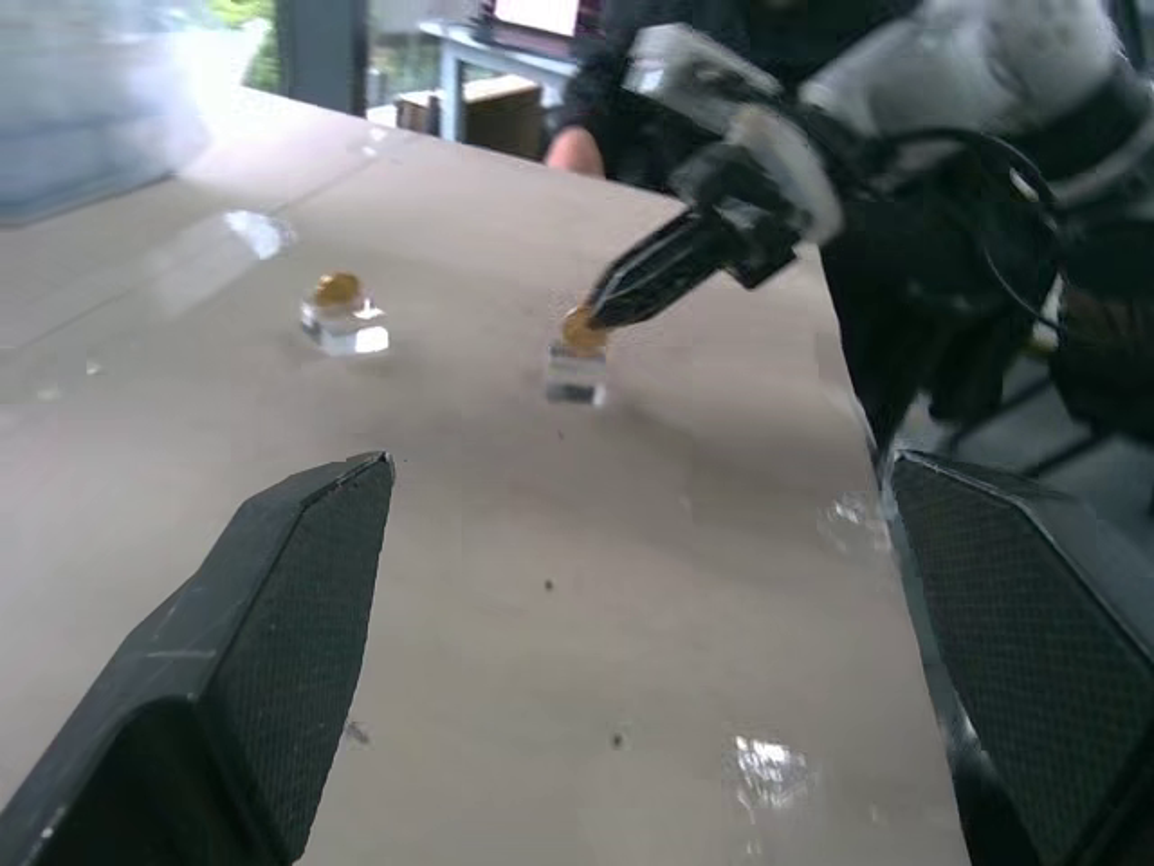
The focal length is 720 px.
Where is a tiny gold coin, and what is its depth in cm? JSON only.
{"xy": [583, 338], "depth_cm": 33.9}
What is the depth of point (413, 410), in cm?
31.3
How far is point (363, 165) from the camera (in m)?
0.58
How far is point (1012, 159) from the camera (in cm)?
31.9
